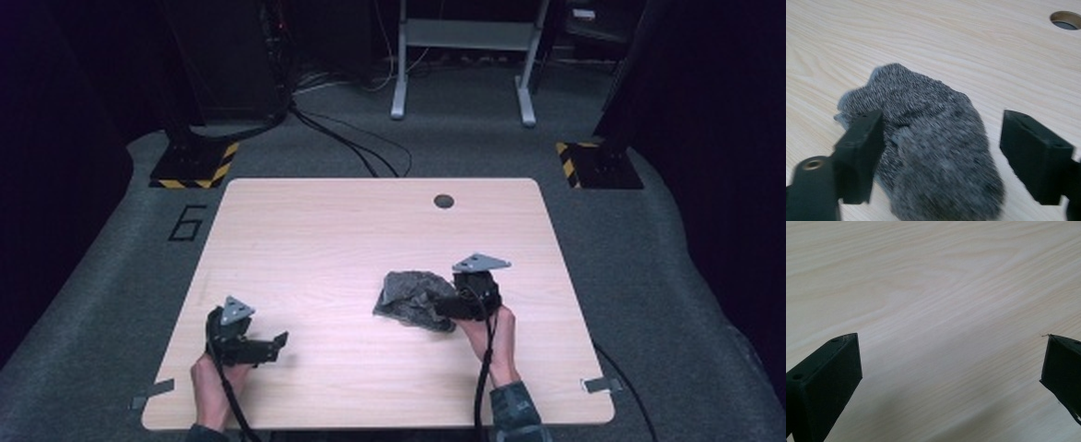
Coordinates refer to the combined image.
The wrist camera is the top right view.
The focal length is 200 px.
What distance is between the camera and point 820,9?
349 mm

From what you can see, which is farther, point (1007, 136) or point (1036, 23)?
point (1036, 23)

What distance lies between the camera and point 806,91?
0.789ft

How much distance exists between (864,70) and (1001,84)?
6.75 inches

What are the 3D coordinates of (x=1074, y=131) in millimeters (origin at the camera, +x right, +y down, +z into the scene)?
(139, 20, 202)

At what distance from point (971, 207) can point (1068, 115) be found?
0.174 metres

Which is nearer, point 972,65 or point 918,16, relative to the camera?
point 972,65

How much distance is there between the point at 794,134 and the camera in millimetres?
206

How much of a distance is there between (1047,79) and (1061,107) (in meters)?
0.040

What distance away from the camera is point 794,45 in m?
0.294

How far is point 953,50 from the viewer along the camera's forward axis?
0.902 feet

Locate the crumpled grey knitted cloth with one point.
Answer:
[928, 152]

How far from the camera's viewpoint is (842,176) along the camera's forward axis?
0.219 ft

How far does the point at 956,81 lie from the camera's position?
0.798 feet

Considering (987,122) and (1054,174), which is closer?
(1054,174)

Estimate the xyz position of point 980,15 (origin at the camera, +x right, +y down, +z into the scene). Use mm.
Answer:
(74, -152, 322)

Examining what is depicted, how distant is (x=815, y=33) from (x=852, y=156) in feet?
1.062

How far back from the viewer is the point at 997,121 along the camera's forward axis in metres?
0.211
